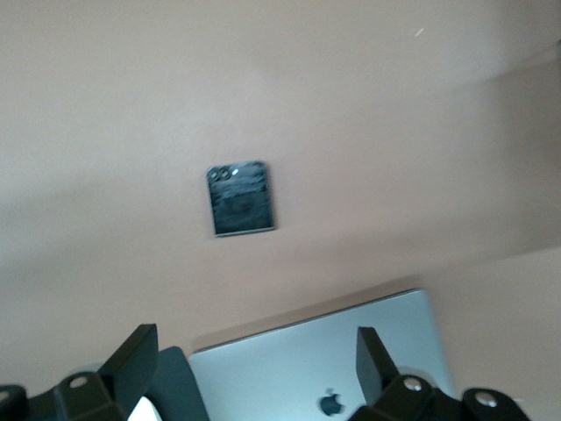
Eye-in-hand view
The span of the phone at (x=238, y=186) from edge to edge is 0.07 m.
